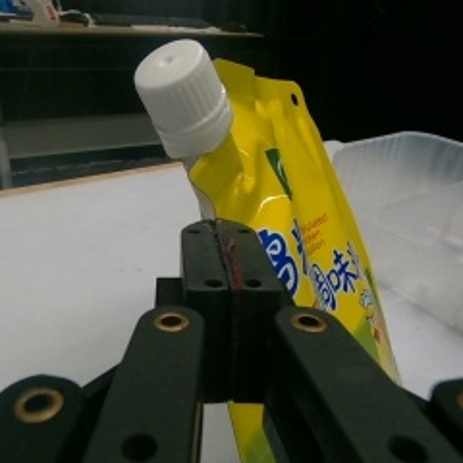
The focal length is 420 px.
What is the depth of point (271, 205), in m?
0.14
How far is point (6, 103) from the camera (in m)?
1.54
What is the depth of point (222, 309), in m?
0.08
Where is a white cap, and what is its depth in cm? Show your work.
Position in the image: (180, 95)
Opposite edges: (150, 115), (220, 82)
Size in the image = sqrt((220 - 150)^2 + (115 - 82)^2) = 77 px
Real size ≈ 2.2 cm
Distance = focal length * real size / size in the image = 420 * 2.2 / 77 = 12.0 cm
